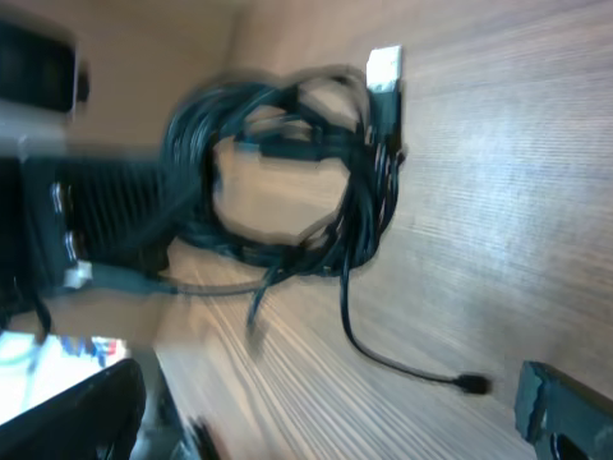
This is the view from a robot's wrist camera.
Q: Range to the point at (x=137, y=336)?
A: approx. 970 mm
Q: What is the depth value of the point at (x=332, y=423)?
A: approx. 356 mm
Q: In this image, which is closer: the point at (x=173, y=27) or the point at (x=521, y=372)?
A: the point at (x=521, y=372)
Q: Find out if the point at (x=63, y=27) is farther than 1000 mm from the camera
A: no
Q: What's the difference between how far the point at (x=180, y=323) is and how far the point at (x=378, y=38) is from the camera?
A: approx. 414 mm
Q: How much is the distance from the point at (x=180, y=323) to the point at (x=332, y=423)?
A: approx. 536 mm
